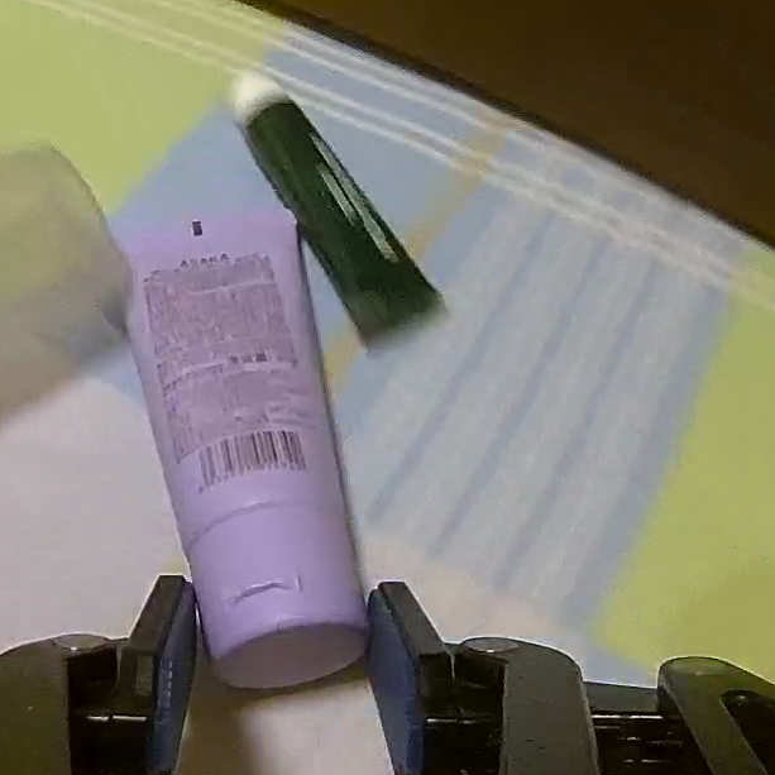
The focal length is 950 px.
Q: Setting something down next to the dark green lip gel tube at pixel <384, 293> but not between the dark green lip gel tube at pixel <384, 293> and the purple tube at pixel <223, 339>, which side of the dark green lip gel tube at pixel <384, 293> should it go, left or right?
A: right
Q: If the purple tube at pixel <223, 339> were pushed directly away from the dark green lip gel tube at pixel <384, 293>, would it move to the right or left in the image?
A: left
